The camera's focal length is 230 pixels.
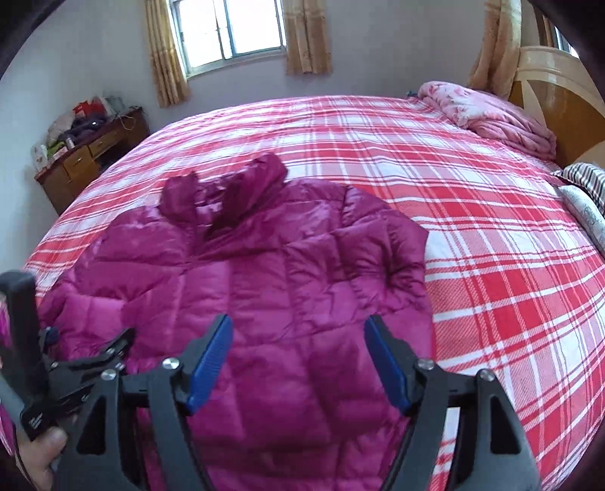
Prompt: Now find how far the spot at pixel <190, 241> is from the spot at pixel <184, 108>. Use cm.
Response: 222 centimeters.

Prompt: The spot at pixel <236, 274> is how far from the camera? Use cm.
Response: 18 centimeters.

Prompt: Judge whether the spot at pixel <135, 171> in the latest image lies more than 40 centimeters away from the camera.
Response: Yep.

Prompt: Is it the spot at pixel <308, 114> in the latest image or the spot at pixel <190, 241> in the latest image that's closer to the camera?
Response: The spot at pixel <190, 241> in the latest image.

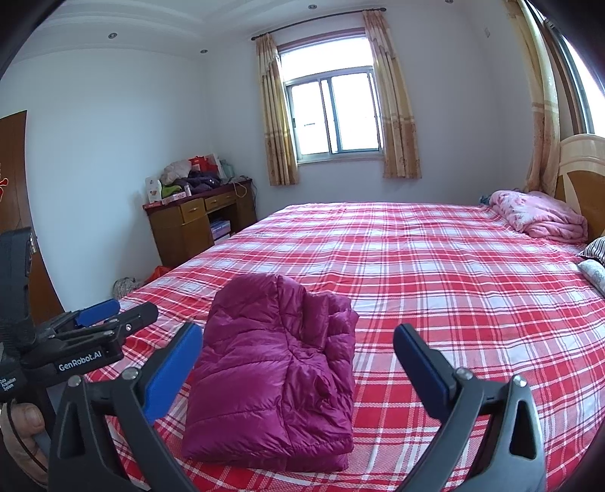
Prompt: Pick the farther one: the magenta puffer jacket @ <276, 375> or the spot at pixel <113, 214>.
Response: The spot at pixel <113, 214>.

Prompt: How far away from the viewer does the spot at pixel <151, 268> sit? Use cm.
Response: 206 centimeters.

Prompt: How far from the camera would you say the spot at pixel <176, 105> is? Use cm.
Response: 204 centimeters.

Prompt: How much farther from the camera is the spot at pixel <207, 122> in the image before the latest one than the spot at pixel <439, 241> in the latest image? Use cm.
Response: 11 centimeters.

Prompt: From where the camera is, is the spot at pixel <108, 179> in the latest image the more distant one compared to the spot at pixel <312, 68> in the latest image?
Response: Nope.

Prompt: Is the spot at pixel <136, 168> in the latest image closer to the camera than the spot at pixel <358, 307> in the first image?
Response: Nope.

